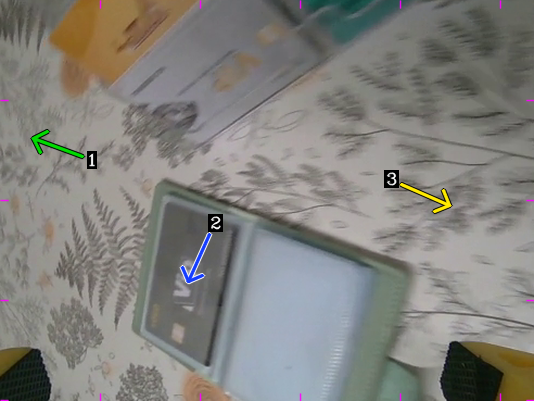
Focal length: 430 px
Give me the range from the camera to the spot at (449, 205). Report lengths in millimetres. 179
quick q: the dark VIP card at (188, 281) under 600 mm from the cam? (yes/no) Yes.
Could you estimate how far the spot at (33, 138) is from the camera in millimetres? 346
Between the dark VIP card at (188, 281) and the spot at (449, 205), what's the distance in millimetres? 145
